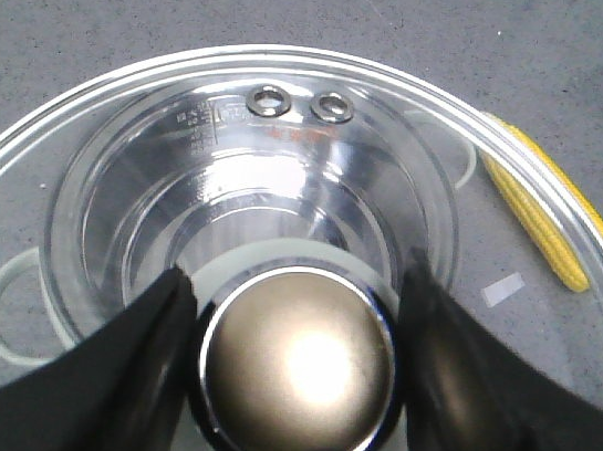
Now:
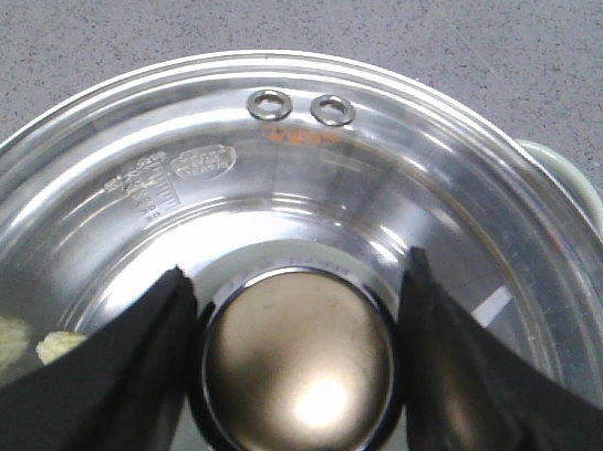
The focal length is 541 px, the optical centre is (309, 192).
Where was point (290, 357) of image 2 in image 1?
moved
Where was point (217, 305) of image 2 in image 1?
moved
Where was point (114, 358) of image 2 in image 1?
on the gripper
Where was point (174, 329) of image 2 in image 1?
on the gripper
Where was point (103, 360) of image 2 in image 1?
on the gripper
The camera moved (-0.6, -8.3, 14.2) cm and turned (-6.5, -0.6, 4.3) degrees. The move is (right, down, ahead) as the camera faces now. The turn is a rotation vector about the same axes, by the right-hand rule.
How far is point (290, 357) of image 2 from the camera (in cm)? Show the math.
In image 1: it moved, so can't triangulate
Depth ≈ 10.6 cm
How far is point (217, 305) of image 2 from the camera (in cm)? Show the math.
In image 1: it moved, so can't triangulate
Depth ≈ 11.1 cm
